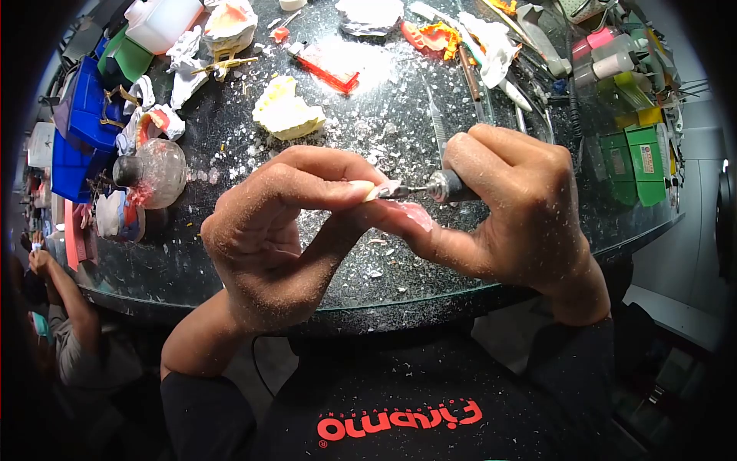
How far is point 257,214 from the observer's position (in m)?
0.086

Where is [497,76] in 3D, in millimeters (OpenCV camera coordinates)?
(129, -156, 188)

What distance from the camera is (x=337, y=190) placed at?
96 mm

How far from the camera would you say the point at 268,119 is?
18.0 centimetres

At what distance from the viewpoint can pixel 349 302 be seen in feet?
0.738

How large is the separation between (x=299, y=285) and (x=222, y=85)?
0.243 m

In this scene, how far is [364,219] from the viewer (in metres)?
0.109

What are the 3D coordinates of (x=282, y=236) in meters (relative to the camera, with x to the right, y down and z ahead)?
(-0.058, 0.007, 0.141)

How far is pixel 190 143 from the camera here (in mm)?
192

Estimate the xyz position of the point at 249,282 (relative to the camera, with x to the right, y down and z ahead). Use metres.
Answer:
(-0.058, 0.026, 0.096)

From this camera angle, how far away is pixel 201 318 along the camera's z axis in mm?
146

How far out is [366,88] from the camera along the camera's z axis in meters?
0.205

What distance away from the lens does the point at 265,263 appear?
0.345 feet

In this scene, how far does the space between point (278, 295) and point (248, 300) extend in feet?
0.055
